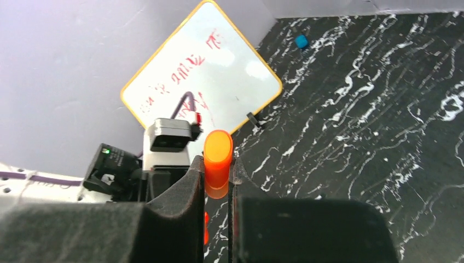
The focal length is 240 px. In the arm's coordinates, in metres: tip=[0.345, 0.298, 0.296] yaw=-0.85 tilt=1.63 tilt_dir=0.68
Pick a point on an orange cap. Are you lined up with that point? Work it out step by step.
Orange cap: at (218, 148)
Going straight down, the gripper lands at: (359, 262)
Error right in the image ≈ 0.014 m (measured in the arm's xy plane; from this camera angle, the point appears left of the landing spot)
Error up in the image ≈ -0.008 m (measured in the arm's xy plane; from this camera angle, the point appears above the landing spot)
Image right, in the arm's axes = (cos(yaw), sin(yaw)) = (cos(-0.85), sin(-0.85)) = (0.660, -0.751)
Image up, in the arm's axes = (-sin(yaw), cos(yaw)) = (0.751, 0.660)
Move = error right × image right + error up × image up = 0.014 × (0.660, -0.751) + (-0.008) × (0.751, 0.660) = (0.003, -0.016) m
Goal = tip + move = (0.345, 0.298) + (0.003, -0.016) = (0.348, 0.282) m
Distance to move = √(0.003² + (-0.016)²) = 0.016 m
Lined up (within 0.02 m)? 0.016 < 0.02, so yes
